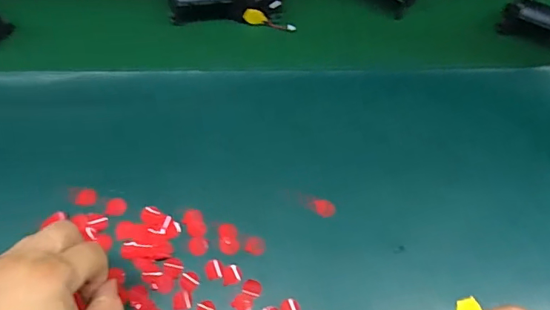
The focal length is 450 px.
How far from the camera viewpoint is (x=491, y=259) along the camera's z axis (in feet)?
1.361

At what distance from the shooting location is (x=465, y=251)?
416 mm

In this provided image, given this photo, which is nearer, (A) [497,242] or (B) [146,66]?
(A) [497,242]

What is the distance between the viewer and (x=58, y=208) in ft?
1.273

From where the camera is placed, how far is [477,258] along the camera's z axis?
0.414 metres

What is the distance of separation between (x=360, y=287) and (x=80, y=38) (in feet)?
1.434

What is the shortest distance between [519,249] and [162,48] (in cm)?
46.1

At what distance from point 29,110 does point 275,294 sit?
0.290 metres

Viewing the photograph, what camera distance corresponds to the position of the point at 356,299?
378 millimetres

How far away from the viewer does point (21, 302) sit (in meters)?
0.245

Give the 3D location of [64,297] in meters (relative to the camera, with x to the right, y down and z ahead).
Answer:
(-0.124, 0.083, 0.259)

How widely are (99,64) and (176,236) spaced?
29.1 cm

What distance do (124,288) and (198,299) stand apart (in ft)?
0.200

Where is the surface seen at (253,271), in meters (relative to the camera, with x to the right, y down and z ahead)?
(-0.018, 0.098, 0.377)

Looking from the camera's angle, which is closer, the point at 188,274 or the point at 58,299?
the point at 58,299

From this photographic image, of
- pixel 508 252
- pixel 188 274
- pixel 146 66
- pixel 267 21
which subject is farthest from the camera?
pixel 146 66

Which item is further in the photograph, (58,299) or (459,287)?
(459,287)

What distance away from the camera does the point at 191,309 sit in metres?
0.361

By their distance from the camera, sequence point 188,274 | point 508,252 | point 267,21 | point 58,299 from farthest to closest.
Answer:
1. point 267,21
2. point 508,252
3. point 188,274
4. point 58,299

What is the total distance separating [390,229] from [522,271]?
0.403 ft

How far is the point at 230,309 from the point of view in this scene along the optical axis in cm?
36.3

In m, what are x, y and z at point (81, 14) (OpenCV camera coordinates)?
(-0.238, -0.172, 0.545)

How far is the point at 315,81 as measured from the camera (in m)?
0.498
